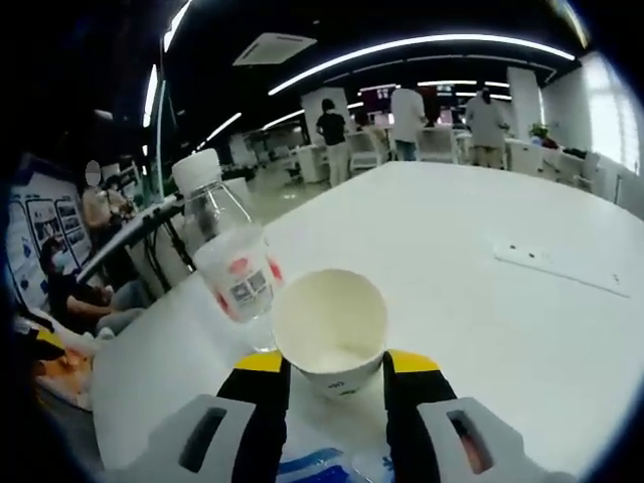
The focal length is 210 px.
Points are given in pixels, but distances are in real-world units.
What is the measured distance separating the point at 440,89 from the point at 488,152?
3.886ft

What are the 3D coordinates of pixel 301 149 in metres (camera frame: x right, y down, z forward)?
(-0.574, -1.896, 3.632)

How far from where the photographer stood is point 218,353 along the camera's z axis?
7.42 inches

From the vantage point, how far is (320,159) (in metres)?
3.621

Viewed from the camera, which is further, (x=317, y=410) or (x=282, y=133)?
(x=282, y=133)

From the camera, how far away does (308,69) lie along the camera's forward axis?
317.0cm

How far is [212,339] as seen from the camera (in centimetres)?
20.8

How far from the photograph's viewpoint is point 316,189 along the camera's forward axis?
345.2 centimetres

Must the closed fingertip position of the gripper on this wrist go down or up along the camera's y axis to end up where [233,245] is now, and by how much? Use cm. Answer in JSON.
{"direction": "up", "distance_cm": 5.9}

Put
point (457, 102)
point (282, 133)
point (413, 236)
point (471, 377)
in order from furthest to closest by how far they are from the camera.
point (282, 133) > point (457, 102) > point (413, 236) > point (471, 377)

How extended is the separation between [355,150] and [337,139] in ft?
1.524

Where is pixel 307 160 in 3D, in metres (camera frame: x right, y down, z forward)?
(-0.458, -1.678, 3.684)

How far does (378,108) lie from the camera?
272.6cm

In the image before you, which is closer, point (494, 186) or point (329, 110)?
point (494, 186)

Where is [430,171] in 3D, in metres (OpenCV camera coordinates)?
(0.323, -0.262, 0.615)

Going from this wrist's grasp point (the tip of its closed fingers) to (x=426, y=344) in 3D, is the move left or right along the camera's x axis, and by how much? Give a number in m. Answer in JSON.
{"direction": "right", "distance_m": 0.070}

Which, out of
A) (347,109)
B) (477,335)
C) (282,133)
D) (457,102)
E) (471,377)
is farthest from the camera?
(282,133)

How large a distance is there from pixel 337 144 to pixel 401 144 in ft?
3.302

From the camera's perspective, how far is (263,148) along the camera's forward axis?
14.500 ft

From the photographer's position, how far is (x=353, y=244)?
0.326m

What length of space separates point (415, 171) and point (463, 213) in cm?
36.7

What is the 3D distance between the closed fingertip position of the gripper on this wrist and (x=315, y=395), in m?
0.065

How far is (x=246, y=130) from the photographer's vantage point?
412.7 centimetres

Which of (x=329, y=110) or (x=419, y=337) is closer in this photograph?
(x=419, y=337)

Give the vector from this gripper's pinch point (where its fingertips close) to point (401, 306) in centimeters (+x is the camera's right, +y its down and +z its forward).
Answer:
(5.9, 0.1, 7.4)

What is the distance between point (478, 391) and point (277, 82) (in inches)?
201.03

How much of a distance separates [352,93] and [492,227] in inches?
190.76
